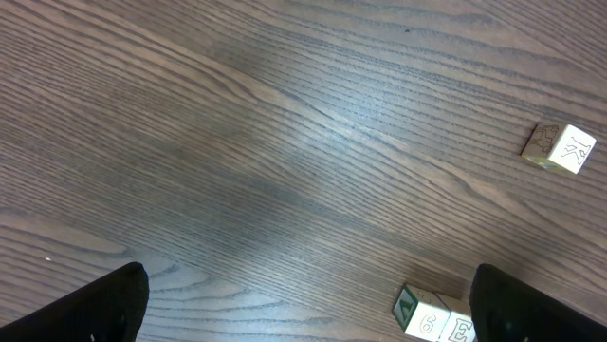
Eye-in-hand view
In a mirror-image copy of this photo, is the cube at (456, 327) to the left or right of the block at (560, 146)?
Right.
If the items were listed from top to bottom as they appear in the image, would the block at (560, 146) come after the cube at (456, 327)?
No.
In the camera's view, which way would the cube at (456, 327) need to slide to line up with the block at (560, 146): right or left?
Right.
